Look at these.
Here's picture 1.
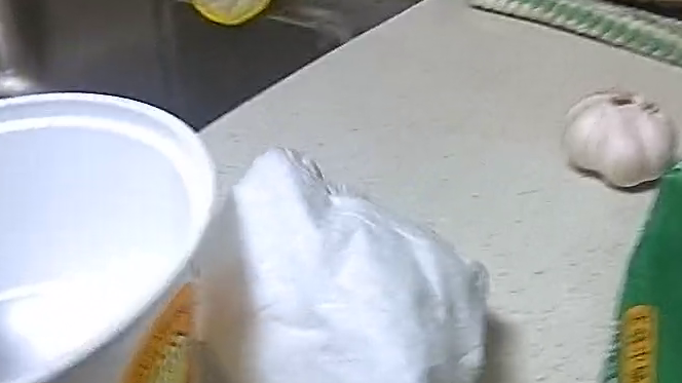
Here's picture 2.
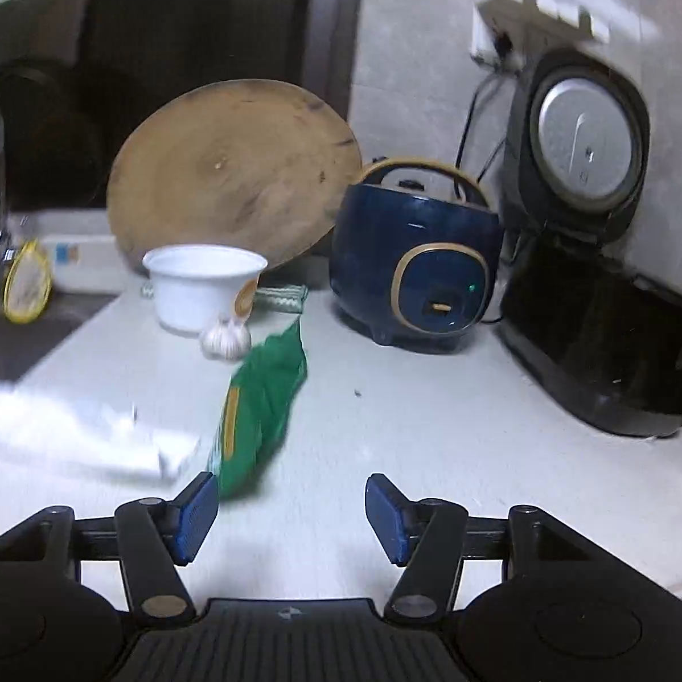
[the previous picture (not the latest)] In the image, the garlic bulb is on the right.
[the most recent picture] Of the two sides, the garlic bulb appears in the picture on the left.
